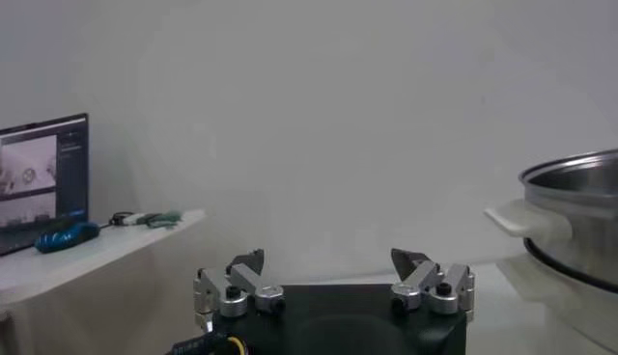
**Question:** Say the depth of the laptop located at x=42, y=177.
**Answer:** Approximately 669 mm

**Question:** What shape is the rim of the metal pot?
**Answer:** Round

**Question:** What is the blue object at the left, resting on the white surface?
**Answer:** It is a computer mouse.

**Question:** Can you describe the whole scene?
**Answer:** A black gripper with two silver-jointed fingers is at the bottom of the view, facing a plain pale wall. On the left, a white table holds an open laptop, a blue item and some cables. On the right is a metal pot with a light-colored handle.

